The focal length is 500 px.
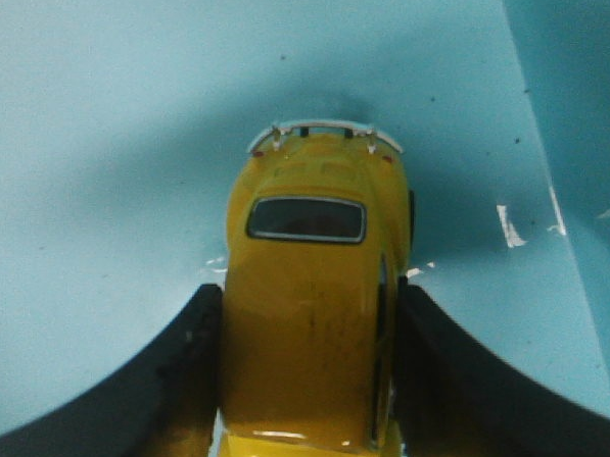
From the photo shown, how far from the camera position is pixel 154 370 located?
77mm

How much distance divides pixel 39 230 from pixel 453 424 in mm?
159

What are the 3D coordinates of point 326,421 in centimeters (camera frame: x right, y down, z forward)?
(0.4, 3.6, 9.7)

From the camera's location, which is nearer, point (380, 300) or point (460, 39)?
point (380, 300)

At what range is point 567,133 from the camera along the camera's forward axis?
14.8cm

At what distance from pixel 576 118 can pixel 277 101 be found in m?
0.089

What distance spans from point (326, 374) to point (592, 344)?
11.4 cm

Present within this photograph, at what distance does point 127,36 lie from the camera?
16.0 cm

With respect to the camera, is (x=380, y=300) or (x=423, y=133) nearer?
(x=380, y=300)

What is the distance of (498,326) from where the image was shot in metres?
0.167

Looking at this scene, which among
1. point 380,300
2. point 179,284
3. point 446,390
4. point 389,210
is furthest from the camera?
point 179,284

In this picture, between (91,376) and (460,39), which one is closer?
(460,39)

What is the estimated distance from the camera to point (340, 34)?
0.154 meters

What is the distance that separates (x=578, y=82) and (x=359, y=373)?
0.104 m

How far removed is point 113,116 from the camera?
16.6cm

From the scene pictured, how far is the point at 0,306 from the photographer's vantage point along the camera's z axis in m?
0.181

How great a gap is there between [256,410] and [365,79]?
0.353 ft

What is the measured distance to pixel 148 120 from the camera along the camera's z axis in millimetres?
165

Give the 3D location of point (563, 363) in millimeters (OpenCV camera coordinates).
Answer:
(85, 44, 168)

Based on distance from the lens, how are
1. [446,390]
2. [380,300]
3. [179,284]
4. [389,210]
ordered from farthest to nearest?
[179,284]
[389,210]
[380,300]
[446,390]

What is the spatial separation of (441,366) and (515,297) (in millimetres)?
99

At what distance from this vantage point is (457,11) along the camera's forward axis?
15.1cm

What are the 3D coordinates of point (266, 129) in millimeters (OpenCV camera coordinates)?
(-13, -32, 161)
